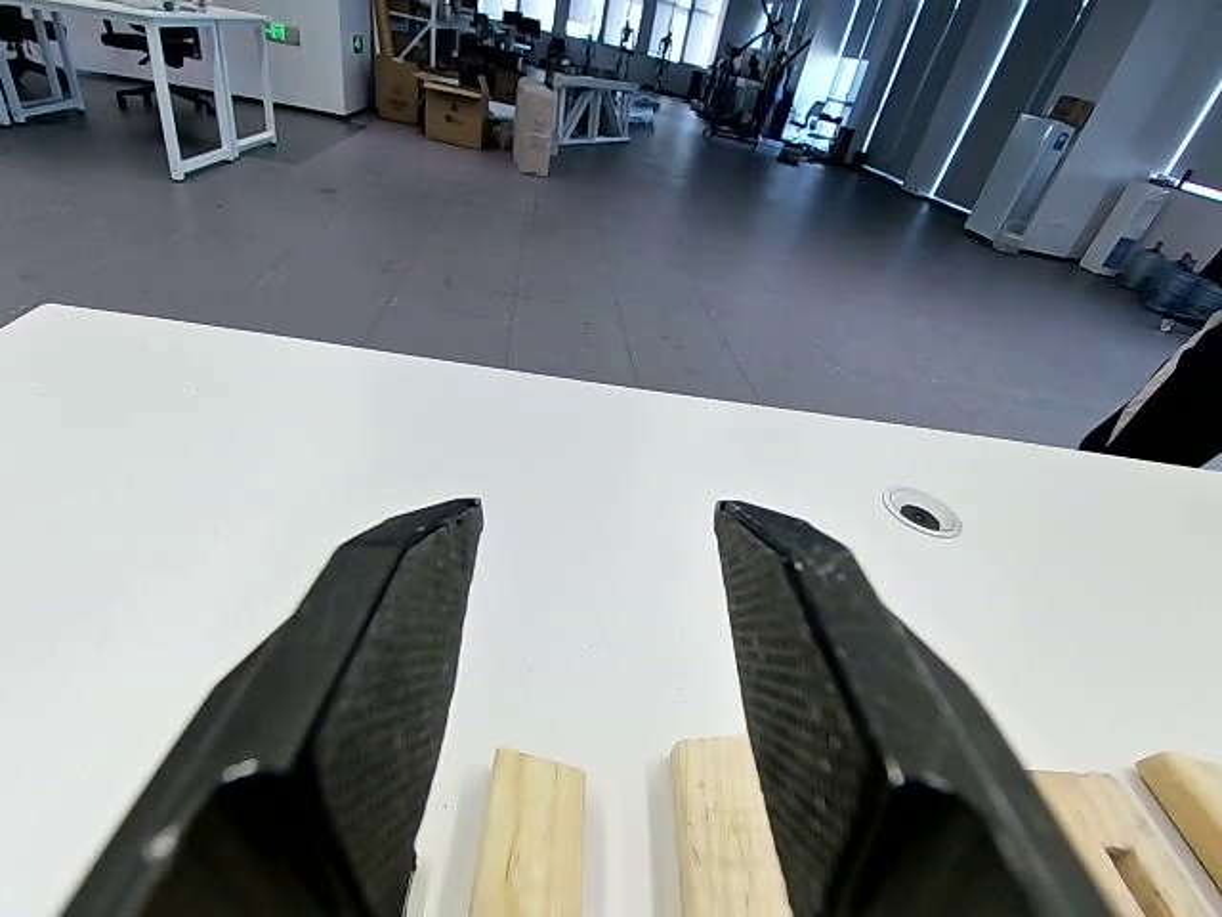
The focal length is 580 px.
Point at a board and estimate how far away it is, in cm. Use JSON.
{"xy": [531, 849], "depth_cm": 20.0}
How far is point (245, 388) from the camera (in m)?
0.406
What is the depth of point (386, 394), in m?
0.433
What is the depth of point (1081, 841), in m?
0.231
